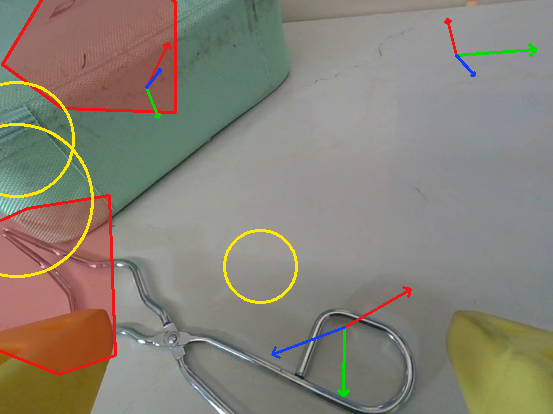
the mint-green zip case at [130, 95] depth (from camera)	20 centimeters
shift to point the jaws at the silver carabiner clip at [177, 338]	5 centimeters left and 6 centimeters down
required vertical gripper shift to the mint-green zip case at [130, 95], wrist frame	4 centimeters up
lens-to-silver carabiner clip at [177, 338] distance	16 centimeters
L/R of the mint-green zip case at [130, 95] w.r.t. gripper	left
